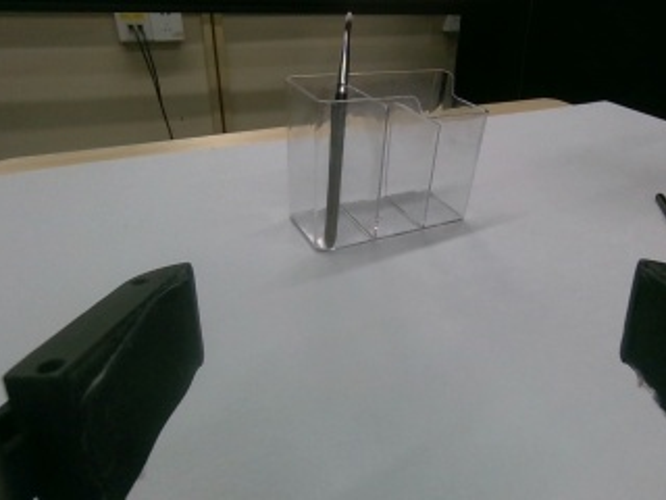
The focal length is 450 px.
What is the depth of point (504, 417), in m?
0.20
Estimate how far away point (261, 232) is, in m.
0.32
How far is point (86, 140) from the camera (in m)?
1.31
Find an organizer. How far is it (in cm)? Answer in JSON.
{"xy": [413, 128], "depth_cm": 28.2}
